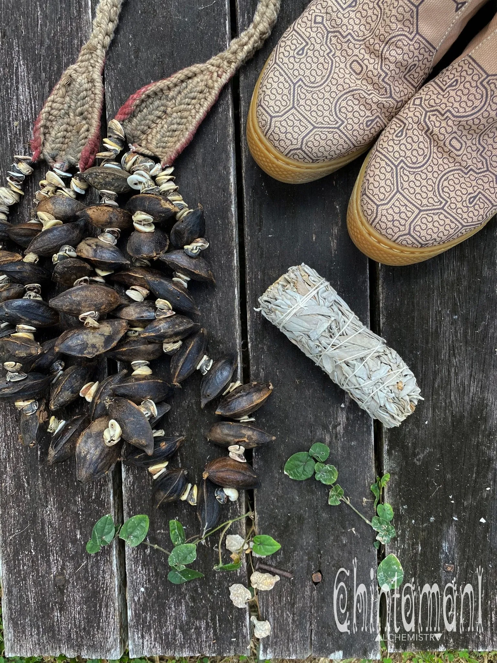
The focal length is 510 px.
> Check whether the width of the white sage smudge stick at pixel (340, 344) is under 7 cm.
yes
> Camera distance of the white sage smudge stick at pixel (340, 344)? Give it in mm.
326 mm from the camera.
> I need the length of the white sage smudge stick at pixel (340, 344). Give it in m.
Around 0.120 m, longest side.
